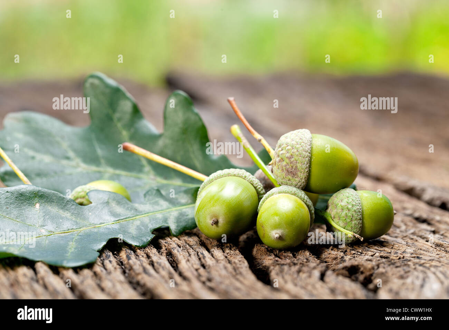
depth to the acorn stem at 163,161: 172 mm
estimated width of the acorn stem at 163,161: 2 mm
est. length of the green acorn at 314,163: 25 mm
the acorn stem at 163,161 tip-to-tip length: 29 mm
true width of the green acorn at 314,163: 17 mm
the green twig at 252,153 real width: 2 mm
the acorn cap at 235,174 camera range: 160 mm
